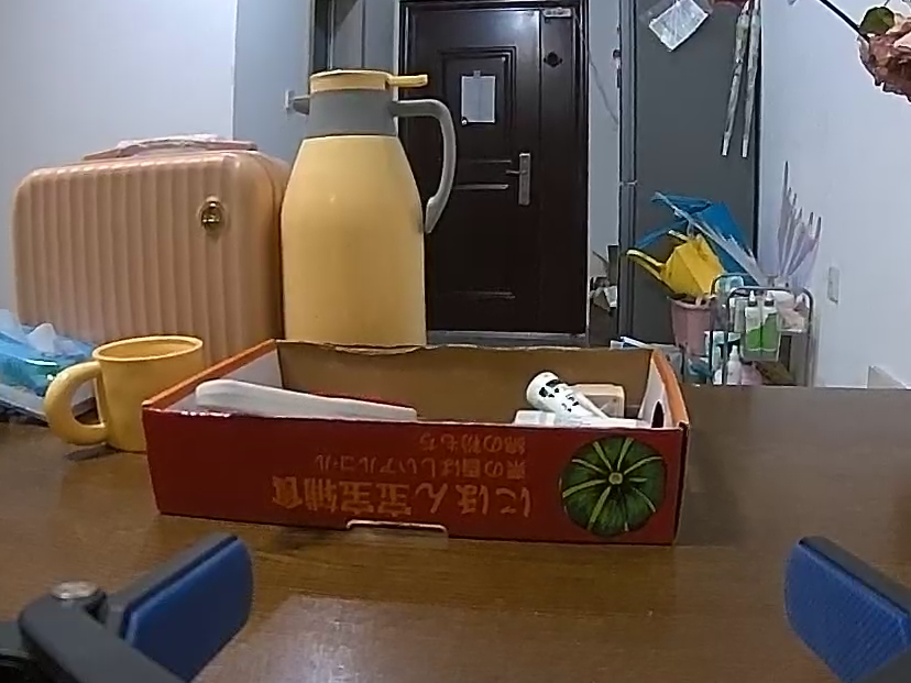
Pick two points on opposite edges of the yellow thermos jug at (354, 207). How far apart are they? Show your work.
True span ≈ 14.9 cm
Endpoints: (283, 199), (439, 218)
Span in pixels = √((439 − 283)² + (218 − 199)²) = 157 px
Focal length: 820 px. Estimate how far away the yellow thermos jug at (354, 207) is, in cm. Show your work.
Depth = focal length × true span ÷ span in pixels = 820 × 14.9 ÷ 157 = 77.8 cm
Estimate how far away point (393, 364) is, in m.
0.674
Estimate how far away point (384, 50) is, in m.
4.665
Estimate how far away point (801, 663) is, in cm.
32.6
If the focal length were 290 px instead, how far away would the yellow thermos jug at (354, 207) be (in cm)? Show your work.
Depth = focal length × true span ÷ span in pixels = 290 × 14.9 ÷ 157 = 27.5 cm
